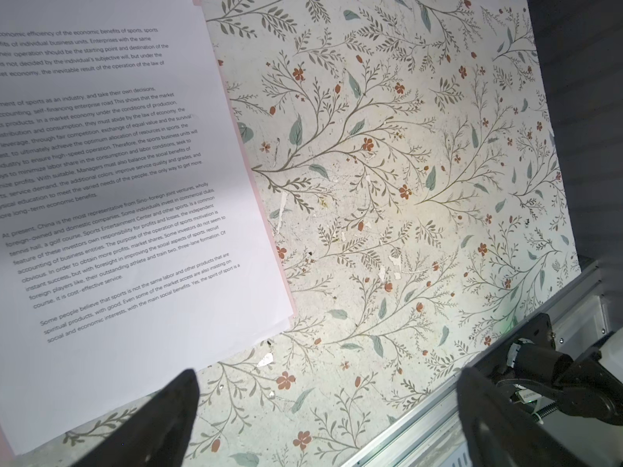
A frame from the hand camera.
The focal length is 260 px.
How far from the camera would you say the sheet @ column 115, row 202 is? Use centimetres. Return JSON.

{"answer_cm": 22.5}

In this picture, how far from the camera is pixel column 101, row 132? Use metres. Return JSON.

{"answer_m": 0.222}

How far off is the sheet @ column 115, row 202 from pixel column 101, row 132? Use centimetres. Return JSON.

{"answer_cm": 5.3}

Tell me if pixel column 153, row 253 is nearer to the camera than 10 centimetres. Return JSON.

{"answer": false}

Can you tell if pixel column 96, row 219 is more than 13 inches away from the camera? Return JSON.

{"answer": false}

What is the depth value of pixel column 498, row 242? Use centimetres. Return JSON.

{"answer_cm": 39.7}

